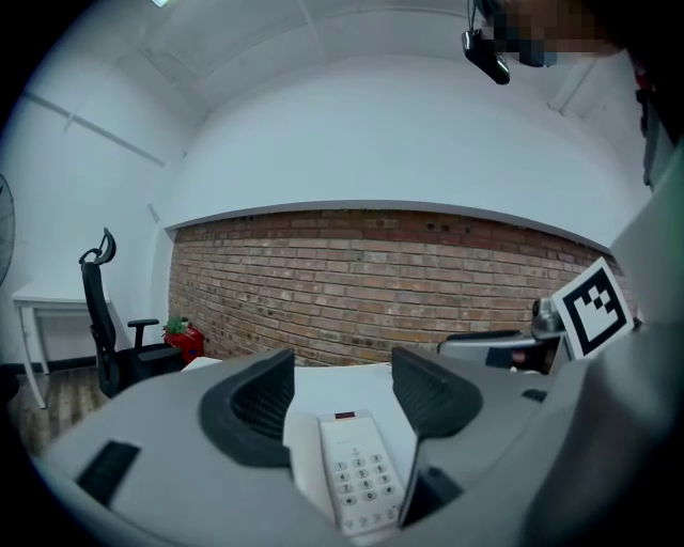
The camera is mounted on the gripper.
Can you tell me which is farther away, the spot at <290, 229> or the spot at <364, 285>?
Measured from the camera, the farther of the spot at <290, 229> and the spot at <364, 285> is the spot at <290, 229>.
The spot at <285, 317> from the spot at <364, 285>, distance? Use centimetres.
The spot at <285, 317> and the spot at <364, 285> sit about 45.2 centimeters from each other.
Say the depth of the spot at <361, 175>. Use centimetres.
The range from the camera to the spot at <361, 175> is 64.9 centimeters.
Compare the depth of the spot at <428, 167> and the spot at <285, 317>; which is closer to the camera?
Out of the spot at <428, 167> and the spot at <285, 317>, closest to the camera is the spot at <428, 167>.
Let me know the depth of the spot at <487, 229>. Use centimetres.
The spot at <487, 229> is at a depth of 62.6 centimeters.
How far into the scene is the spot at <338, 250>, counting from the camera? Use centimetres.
As far as I can tell, the spot at <338, 250> is 79.1 centimeters from the camera.
